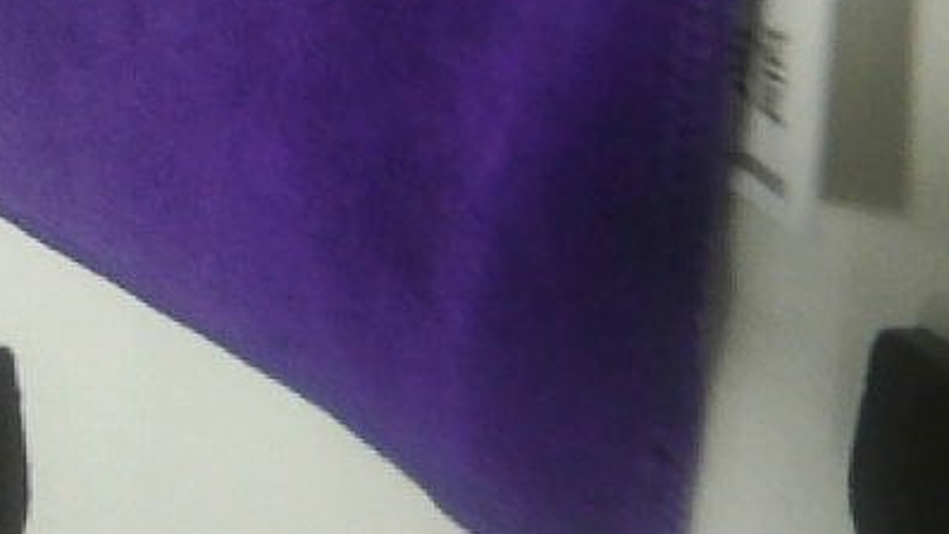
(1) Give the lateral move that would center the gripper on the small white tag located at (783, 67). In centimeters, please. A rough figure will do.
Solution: right: 3
